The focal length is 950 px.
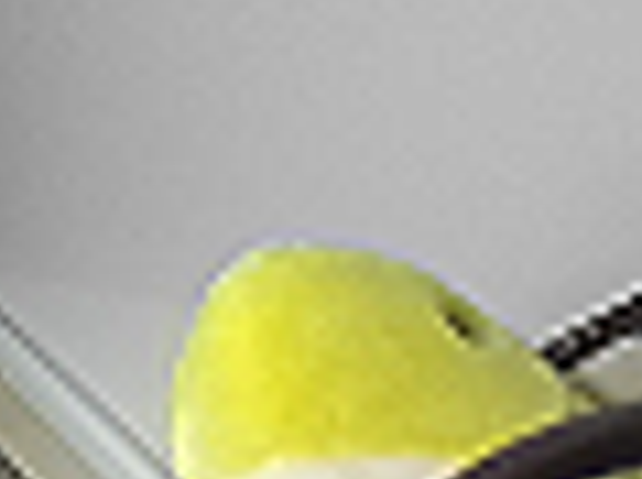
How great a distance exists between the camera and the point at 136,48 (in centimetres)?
99.4

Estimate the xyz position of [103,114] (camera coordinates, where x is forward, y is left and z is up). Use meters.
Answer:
(1.101, 0.256, 0.148)

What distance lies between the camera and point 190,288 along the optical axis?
1.231m

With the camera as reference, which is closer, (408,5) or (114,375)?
(408,5)

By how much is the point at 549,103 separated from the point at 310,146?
0.823 feet

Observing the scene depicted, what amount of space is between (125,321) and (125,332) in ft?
0.093

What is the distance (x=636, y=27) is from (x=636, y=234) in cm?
17.8

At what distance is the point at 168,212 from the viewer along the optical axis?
45.41 inches

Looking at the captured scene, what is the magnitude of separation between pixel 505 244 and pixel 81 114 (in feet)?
1.760

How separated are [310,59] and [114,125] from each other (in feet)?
1.077

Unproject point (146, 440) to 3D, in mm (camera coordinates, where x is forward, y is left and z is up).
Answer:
(1641, 307, -356)

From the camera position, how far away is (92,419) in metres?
1.693

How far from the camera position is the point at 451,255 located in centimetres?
92.9

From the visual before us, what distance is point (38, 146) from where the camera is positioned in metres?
1.234

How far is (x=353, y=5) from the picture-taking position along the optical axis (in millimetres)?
804

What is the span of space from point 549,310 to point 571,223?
0.361 feet

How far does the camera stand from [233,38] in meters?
0.906

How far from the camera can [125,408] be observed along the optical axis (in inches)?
63.46

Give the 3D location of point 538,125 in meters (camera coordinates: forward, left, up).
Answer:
(0.784, -0.162, 0.087)
